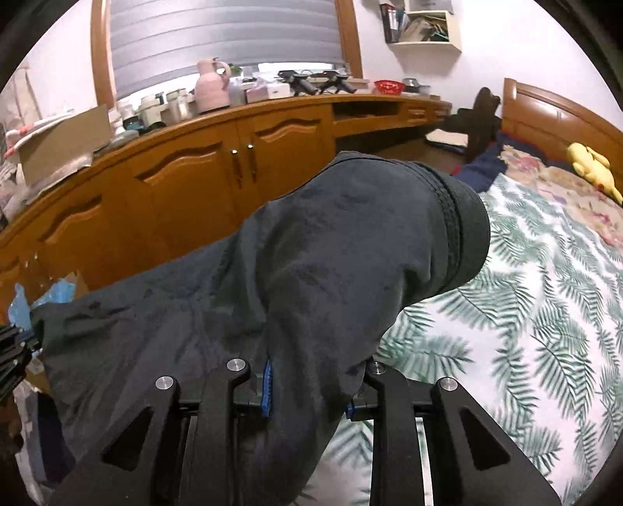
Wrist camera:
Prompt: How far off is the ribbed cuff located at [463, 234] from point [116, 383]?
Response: About 24.4 cm

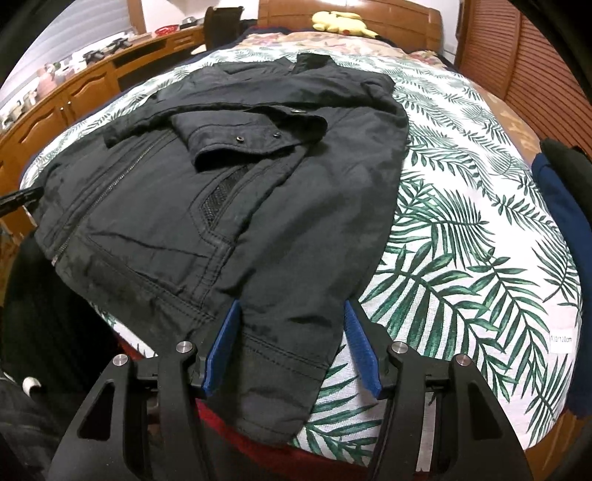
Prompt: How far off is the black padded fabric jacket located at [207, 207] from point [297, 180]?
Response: About 6.9 cm

